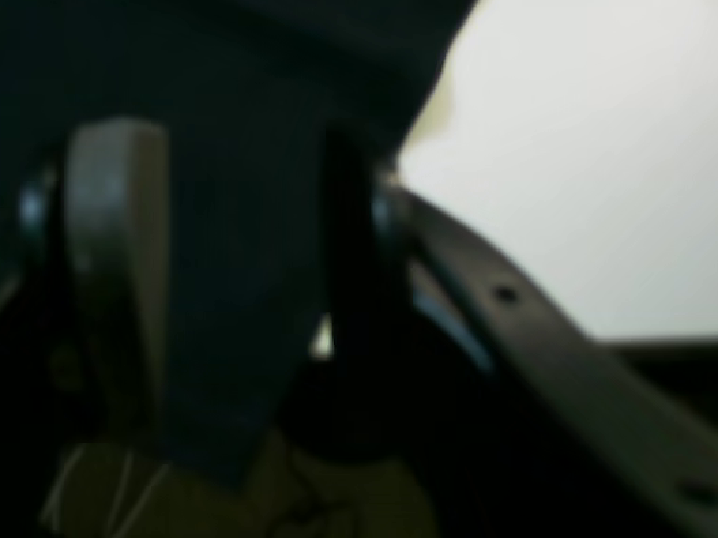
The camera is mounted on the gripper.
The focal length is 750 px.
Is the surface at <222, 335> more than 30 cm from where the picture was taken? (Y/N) N
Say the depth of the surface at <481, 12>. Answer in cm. Estimated at 22 cm.
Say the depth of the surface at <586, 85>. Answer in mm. I'd say 230 mm.
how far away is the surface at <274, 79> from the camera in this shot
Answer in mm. Somewhere near 196 mm.
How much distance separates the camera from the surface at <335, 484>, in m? Roughly 0.97 m from the viewpoint.
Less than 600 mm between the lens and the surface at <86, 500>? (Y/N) N
